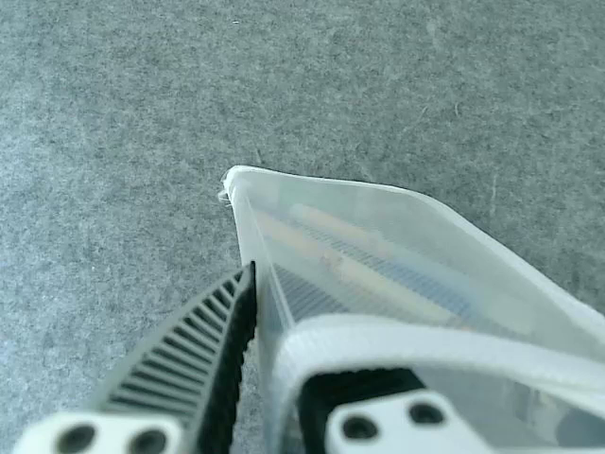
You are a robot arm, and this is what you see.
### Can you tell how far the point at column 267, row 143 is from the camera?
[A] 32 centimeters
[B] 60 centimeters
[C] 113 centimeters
A

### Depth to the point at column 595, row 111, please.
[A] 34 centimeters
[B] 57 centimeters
A

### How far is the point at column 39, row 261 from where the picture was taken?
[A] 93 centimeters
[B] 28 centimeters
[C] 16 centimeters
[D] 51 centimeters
B

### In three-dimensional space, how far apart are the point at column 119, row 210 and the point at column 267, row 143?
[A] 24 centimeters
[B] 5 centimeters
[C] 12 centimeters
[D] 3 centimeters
C

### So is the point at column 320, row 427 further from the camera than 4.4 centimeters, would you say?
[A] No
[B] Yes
B

